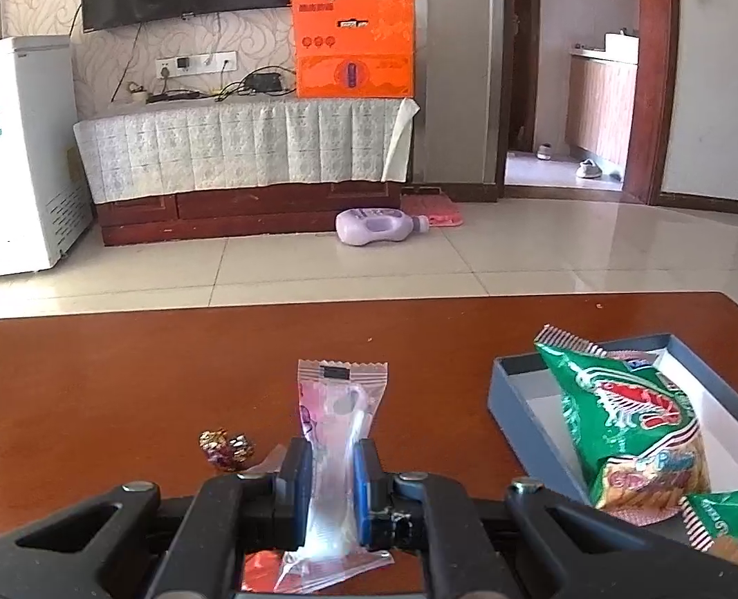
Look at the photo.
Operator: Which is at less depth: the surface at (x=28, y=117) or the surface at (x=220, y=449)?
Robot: the surface at (x=220, y=449)
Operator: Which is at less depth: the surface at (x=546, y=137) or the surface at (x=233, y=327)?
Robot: the surface at (x=233, y=327)
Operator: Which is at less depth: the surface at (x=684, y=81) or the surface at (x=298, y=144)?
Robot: the surface at (x=298, y=144)
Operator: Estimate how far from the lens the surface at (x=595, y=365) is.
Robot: 0.9 ft
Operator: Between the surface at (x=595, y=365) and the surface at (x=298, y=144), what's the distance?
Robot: 5.4 ft
